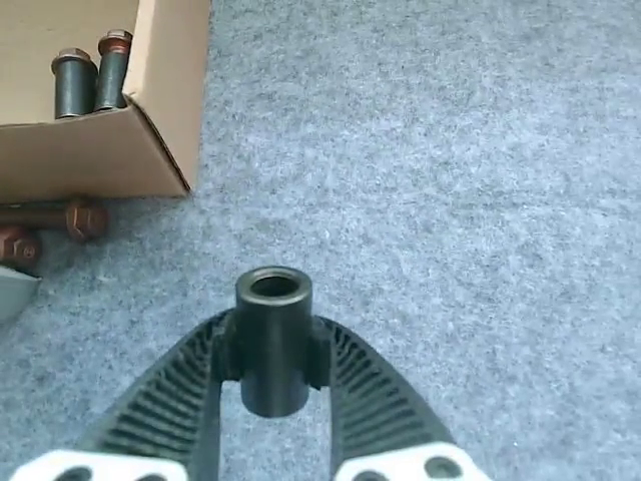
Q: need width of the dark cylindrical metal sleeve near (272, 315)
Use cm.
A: ~1.7 cm
